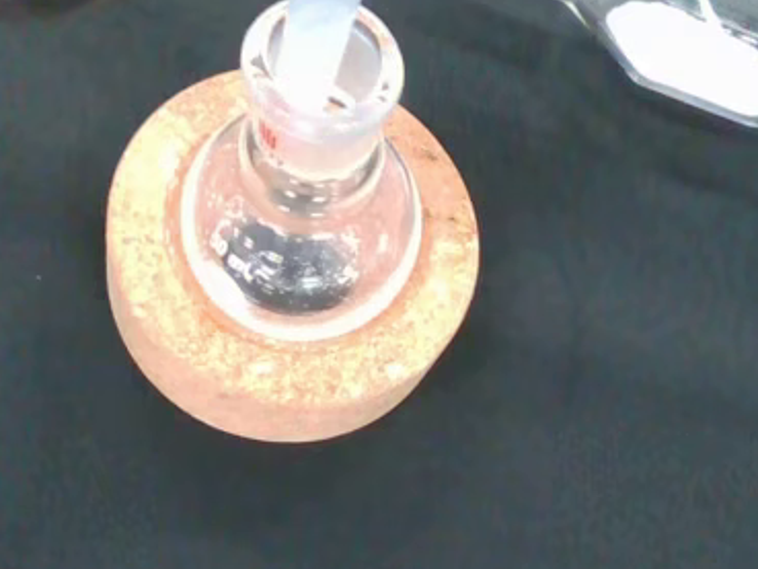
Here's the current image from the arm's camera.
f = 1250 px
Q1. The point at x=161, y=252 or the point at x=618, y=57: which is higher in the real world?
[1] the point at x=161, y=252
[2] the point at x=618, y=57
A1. [1]

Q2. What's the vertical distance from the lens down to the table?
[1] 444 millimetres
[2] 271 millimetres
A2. [2]

